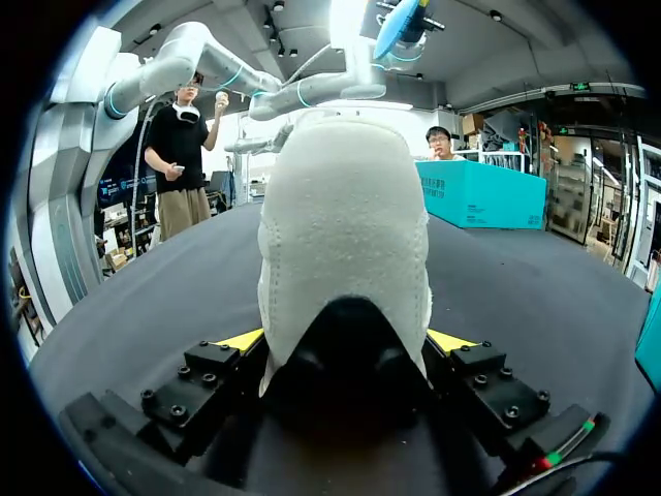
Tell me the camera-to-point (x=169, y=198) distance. Roughly 935 mm.
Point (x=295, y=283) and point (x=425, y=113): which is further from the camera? Point (x=425, y=113).
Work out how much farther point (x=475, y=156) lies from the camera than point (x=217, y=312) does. Roughly 3462 mm.
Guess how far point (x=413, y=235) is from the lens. Roughly 76 mm.
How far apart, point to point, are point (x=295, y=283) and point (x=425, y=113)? Roughly 5722 mm.
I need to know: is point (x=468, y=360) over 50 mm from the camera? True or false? True.
